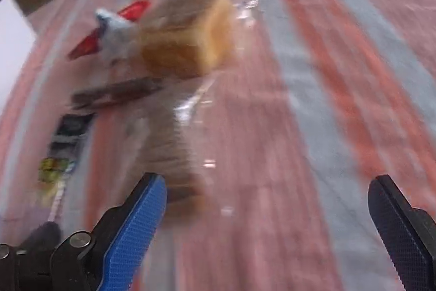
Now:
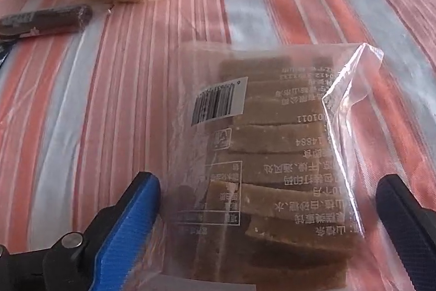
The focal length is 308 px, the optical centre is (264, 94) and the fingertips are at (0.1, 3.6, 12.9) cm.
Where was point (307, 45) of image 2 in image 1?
[352, 105]
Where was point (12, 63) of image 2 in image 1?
[94, 136]
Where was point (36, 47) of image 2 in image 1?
[114, 121]
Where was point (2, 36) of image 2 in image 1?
[76, 110]
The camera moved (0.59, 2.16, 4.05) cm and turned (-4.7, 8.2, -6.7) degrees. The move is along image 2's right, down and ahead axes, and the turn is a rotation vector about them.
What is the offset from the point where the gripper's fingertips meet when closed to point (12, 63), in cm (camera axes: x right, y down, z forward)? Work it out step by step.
Match in image 1: (94, 136)
Lens distortion: too large to triangulate
Estimated depth ≈ 16.6 cm
Right of the camera ≈ -18.2 cm
Down from the camera ≈ -2.2 cm
From the fingertips = (right, down, depth) − fingertips = (-18.2, -2.2, 16.6) − (0.1, 3.6, 12.9) = (-18.3, -5.8, 3.7) cm
Between the fingers? no
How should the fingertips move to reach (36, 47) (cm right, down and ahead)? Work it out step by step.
Match in image 1: (114, 121)
Lens distortion: too large to triangulate
Estimated depth ≈ 17.4 cm
Right of the camera ≈ -16.4 cm
Down from the camera ≈ -3.4 cm
From the fingertips = (right, down, depth) − fingertips = (-16.4, -3.4, 17.4) − (0.1, 3.6, 12.9) = (-16.5, -7.0, 4.5) cm
Between the fingers? no
